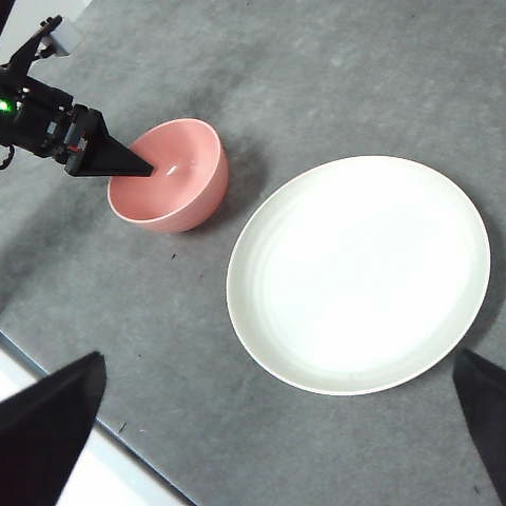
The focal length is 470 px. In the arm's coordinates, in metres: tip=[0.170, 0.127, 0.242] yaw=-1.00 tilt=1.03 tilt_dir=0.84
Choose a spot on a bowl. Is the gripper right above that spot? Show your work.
Bowl: pixel (190, 205)
Going straight down, the gripper lands at: (422, 490)
Offset right in the picture ≈ -0.152 m
Offset up in the picture ≈ 0.221 m
Picture right, in the arm's axes = (cos(yaw), sin(yaw)) = (cos(-1.00), sin(-1.00)) = (0.540, -0.841)
Picture up, in the arm's axes = (-sin(yaw), cos(yaw)) = (0.841, 0.540)
Move = offset right · picture right + offset up · picture up = -0.152 · (0.540, -0.841) + 0.221 · (0.841, 0.540) = (0.104, 0.247) m
Goal = tip + move = (0.170, 0.127) + (0.104, 0.247) = (0.274, 0.374) m
Length of the move = √(0.104² + 0.247²) = 0.268 m
Lined up (within 0.02 m)? 0.268 ≥ 0.02, so no
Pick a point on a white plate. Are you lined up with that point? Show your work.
White plate: pixel (358, 274)
Going straight down, the gripper lands at: (422, 490)
Offset right in the picture ≈ -0.023 m
Offset up in the picture ≈ 0.153 m
Picture right, in the arm's axes = (cos(yaw), sin(yaw)) = (cos(-1.00), sin(-1.00)) = (0.540, -0.841)
Picture up, in the arm's axes = (-sin(yaw), cos(yaw)) = (0.841, 0.540)
Move = offset right · picture right + offset up · picture up = -0.023 · (0.540, -0.841) + 0.153 · (0.841, 0.540) = (0.116, 0.102) m
Goal = tip + move = (0.170, 0.127) + (0.116, 0.102) = (0.286, 0.229) m
Length of the move = √(0.116² + 0.102²) = 0.154 m
Lined up (within 0.02 m)? 0.154 ≥ 0.02, so no
